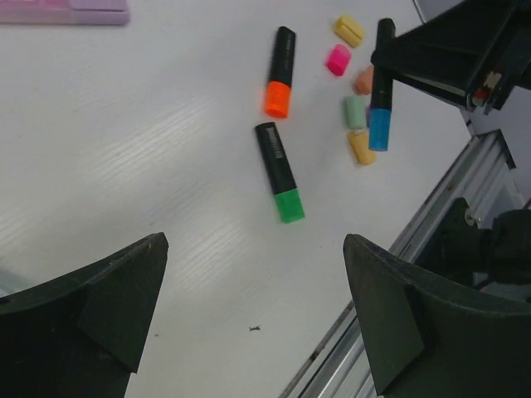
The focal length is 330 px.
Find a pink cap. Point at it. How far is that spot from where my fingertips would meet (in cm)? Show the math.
Where the fingertips would meet: at (255, 239), depth ≈ 14.9 cm
Pink cap: at (340, 57), depth ≈ 39.5 cm
Ahead = object depth - fingertip depth = 39.5 - 14.9 = 24.6 cm
Right of the fingertips ≈ 9.5 cm
Down from the fingertips ≈ -19.5 cm
Distance = √(ahead² + right² + down²) = √(24.6² + 9.5² + (-19.5)²) = 32.8 cm
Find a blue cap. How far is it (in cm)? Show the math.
Position in the image: (380, 116)
Edge pixels: (377, 151), (381, 109)
Apparent size = √((381 - 377)² + (151 - 109)²) = 42 px
Physical size ≈ 3.3 cm
Distance = focal length · physical size / apparent size = 330 · 3.3 / 42 = 25.9 cm
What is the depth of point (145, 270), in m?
0.12
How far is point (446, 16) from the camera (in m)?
0.23
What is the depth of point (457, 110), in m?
0.57
